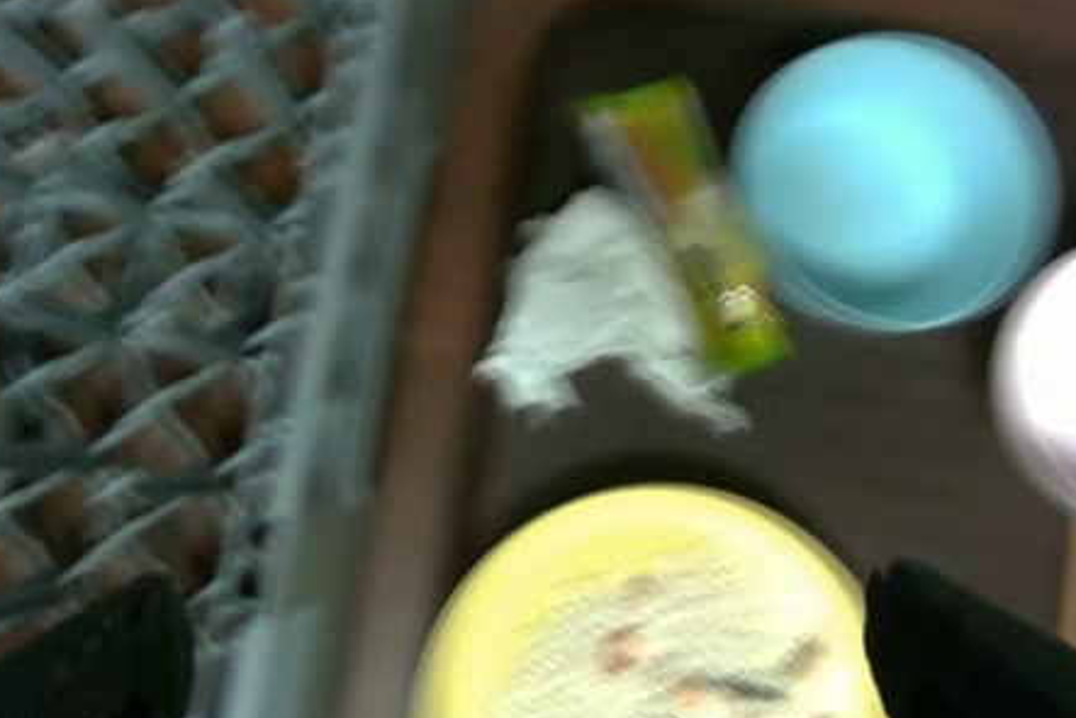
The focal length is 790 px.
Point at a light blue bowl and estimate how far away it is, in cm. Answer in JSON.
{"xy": [892, 147], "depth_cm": 35.2}
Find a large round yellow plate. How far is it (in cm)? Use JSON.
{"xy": [621, 529], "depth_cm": 32.5}
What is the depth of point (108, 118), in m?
0.353
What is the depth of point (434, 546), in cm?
33.2
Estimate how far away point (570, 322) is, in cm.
32.5
